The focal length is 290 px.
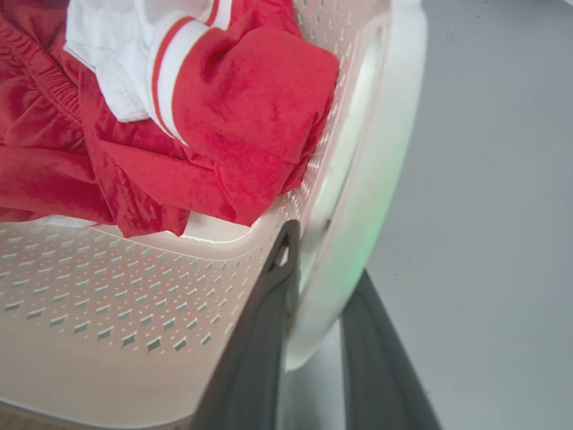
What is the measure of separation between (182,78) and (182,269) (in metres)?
0.136

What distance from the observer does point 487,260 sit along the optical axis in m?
0.333

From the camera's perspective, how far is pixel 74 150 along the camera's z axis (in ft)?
0.643

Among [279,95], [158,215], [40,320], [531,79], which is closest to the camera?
[279,95]

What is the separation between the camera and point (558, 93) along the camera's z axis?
0.989 ft

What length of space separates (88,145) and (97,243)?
0.244 ft

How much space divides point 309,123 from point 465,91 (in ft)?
0.894

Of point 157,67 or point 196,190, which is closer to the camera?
point 157,67

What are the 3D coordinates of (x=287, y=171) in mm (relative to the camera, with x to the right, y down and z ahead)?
(1, -23, 155)

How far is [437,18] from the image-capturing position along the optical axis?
0.302 metres

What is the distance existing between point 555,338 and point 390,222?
262mm

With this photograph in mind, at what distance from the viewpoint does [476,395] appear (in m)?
0.351

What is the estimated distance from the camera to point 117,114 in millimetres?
179

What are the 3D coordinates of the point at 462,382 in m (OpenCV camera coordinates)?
(0.220, 0.211, 0.351)

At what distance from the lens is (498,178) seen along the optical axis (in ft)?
1.051

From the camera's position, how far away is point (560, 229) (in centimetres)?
32.1

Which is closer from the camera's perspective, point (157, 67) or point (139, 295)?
point (157, 67)

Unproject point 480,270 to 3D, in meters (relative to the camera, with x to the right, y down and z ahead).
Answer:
(0.231, 0.067, 0.335)

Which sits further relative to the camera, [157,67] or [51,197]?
[51,197]

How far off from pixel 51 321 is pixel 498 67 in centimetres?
45.0

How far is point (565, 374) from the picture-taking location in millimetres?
339

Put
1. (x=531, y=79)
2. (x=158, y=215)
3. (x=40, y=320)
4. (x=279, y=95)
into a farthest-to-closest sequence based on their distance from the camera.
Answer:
(x=531, y=79) → (x=158, y=215) → (x=40, y=320) → (x=279, y=95)

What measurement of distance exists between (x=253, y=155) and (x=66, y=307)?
0.474 ft
